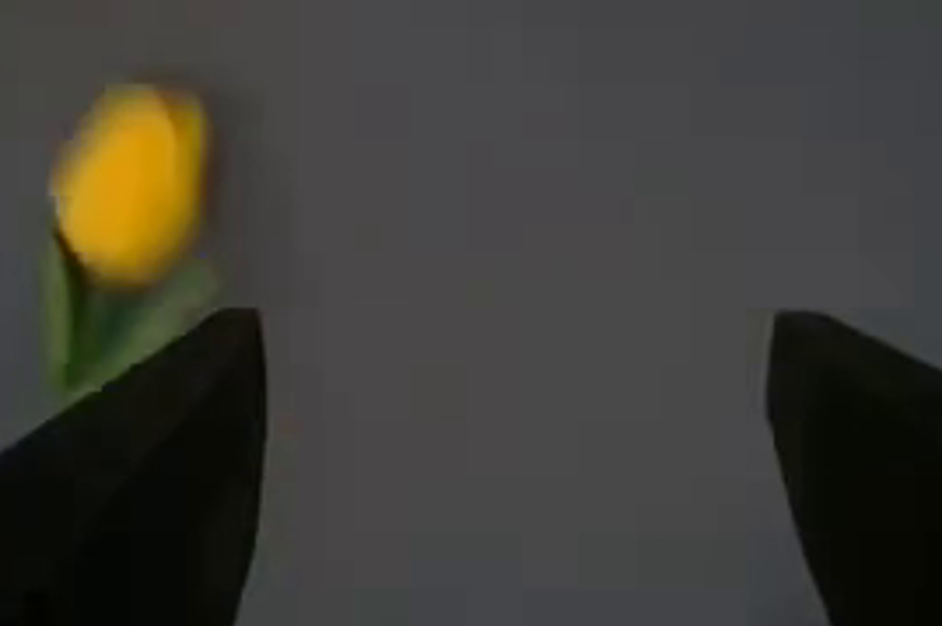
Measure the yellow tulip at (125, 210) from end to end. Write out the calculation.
True size ~ 4.7 cm
Endpoints: (119, 284), (136, 89)
Size in pixels = sqrt((136 - 119)**2 + (284 - 89)**2) = 196 px
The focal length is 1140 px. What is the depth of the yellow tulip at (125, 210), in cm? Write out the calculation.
Distance from the camera = focal length * true size / size in pixels = 1140 * 4.7 / 196 = 27.3 cm
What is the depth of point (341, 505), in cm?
31.2
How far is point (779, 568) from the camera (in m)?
0.298
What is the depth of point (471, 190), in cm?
28.7
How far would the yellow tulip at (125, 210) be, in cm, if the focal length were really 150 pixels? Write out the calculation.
Distance from the camera = focal length * true size / size in pixels = 150 * 4.7 / 196 = 3.6 cm
